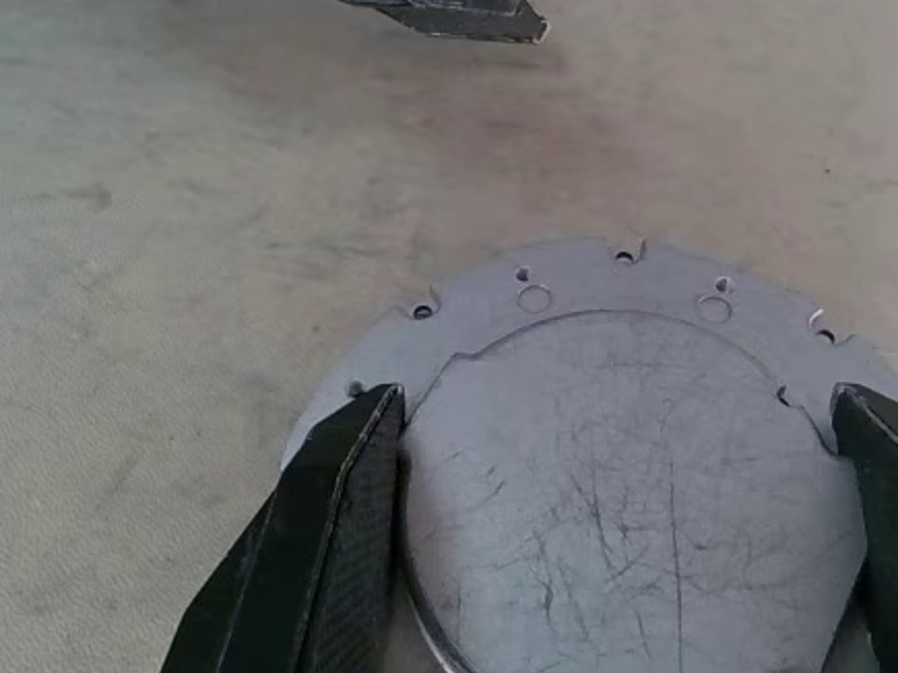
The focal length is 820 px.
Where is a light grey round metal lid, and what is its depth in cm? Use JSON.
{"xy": [634, 541], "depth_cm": 9.3}
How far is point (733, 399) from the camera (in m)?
0.104
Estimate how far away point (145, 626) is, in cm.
10.3
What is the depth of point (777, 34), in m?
0.172
